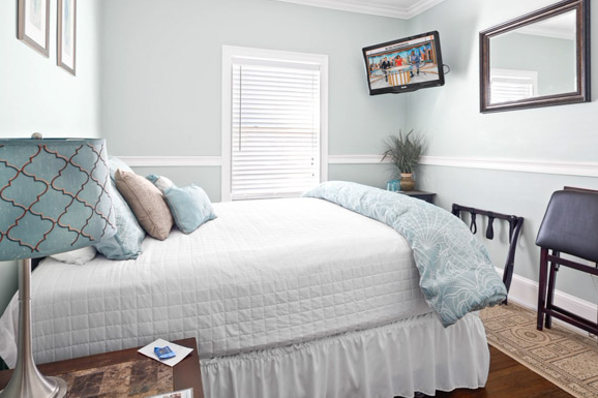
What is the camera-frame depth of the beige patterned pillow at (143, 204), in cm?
184.2
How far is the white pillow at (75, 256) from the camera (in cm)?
150.4
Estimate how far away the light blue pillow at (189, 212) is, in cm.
205.1
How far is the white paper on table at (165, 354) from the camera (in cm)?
124.1
